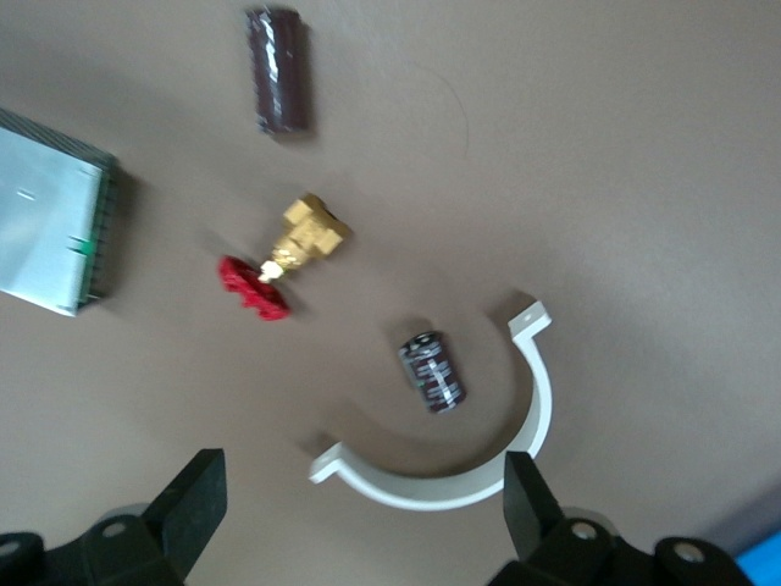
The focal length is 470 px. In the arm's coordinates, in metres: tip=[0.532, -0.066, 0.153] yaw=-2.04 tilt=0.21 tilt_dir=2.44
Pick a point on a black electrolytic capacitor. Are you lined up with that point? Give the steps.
Black electrolytic capacitor: at (432, 371)
Going straight down, the gripper lands at: (390, 320)
Error right in the image ≈ 0.028 m
Error up in the image ≈ -0.024 m
Image right, in the arm's axes = (cos(yaw), sin(yaw)) = (cos(-2.04), sin(-2.04)) = (-0.452, -0.892)
Image up, in the arm's axes = (-sin(yaw), cos(yaw)) = (0.892, -0.452)
Move = error right × image right + error up × image up = 0.028 × (-0.452, -0.892) + (-0.024) × (0.892, -0.452) = (-0.034, -0.014) m
Goal = tip + move = (0.532, -0.066) + (-0.034, -0.014) = (0.498, -0.080) m
Length of the move = √((-0.034)² + (-0.014)²) = 0.037 m
Lined up (within 0.02 m)? 0.037 ≥ 0.02, so no
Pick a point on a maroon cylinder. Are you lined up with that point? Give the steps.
Maroon cylinder: at (277, 67)
Going straight down, the gripper lands at: (390, 320)
Error right in the image ≈ -0.055 m
Error up in the image ≈ 0.154 m
Image right, in the arm's axes = (cos(yaw), sin(yaw)) = (cos(-2.04), sin(-2.04)) = (-0.452, -0.892)
Image up, in the arm's axes = (-sin(yaw), cos(yaw)) = (0.892, -0.452)
Move = error right × image right + error up × image up = -0.055 × (-0.452, -0.892) + 0.154 × (0.892, -0.452) = (0.162, -0.021) m
Goal = tip + move = (0.532, -0.066) + (0.162, -0.021) = (0.694, -0.087) m
Length of the move = √(0.162² + (-0.021)²) = 0.163 m
Lined up (within 0.02 m)? 0.163 ≥ 0.02, so no
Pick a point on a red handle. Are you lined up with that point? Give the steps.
Red handle: at (253, 288)
Going straight down, the gripper lands at: (390, 320)
Error right in the image ≈ -0.075 m
Error up in the image ≈ 0.036 m
Image right, in the arm's axes = (cos(yaw), sin(yaw)) = (cos(-2.04), sin(-2.04)) = (-0.452, -0.892)
Image up, in the arm's axes = (-sin(yaw), cos(yaw)) = (0.892, -0.452)
Move = error right × image right + error up × image up = -0.075 × (-0.452, -0.892) + 0.036 × (0.892, -0.452) = (0.066, 0.051) m
Goal = tip + move = (0.532, -0.066) + (0.066, 0.051) = (0.598, -0.015) m
Length of the move = √(0.066² + 0.051²) = 0.083 m
Lined up (within 0.02 m)? 0.083 ≥ 0.02, so no
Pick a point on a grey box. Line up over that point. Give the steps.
Grey box: at (49, 232)
Going straight down, the gripper lands at: (390, 320)
Error right in the image ≈ -0.195 m
Error up in the image ≈ 0.069 m
Image right, in the arm's axes = (cos(yaw), sin(yaw)) = (cos(-2.04), sin(-2.04)) = (-0.452, -0.892)
Image up, in the arm's axes = (-sin(yaw), cos(yaw)) = (0.892, -0.452)
Move = error right × image right + error up × image up = -0.195 × (-0.452, -0.892) + 0.069 × (0.892, -0.452) = (0.150, 0.143) m
Goal = tip + move = (0.532, -0.066) + (0.150, 0.143) = (0.682, 0.077) m
Length of the move = √(0.150² + 0.143²) = 0.207 m
Lined up before the move (within 0.02 m)? 0.207 ≥ 0.02, so no
